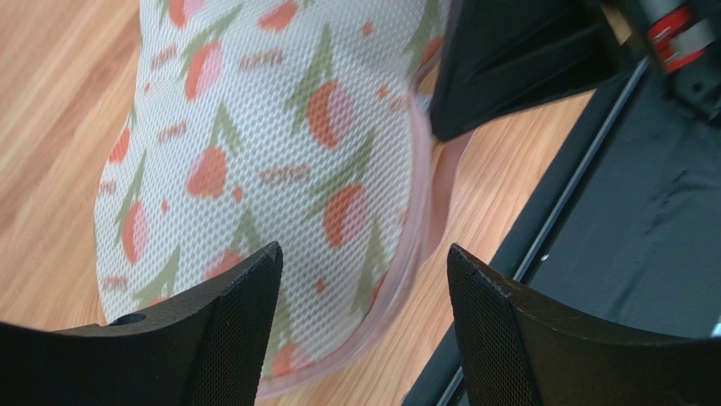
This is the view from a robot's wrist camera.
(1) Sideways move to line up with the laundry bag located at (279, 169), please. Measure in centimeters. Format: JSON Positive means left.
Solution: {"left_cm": 3.7}
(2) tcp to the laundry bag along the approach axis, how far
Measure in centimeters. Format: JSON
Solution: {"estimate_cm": 3.3}
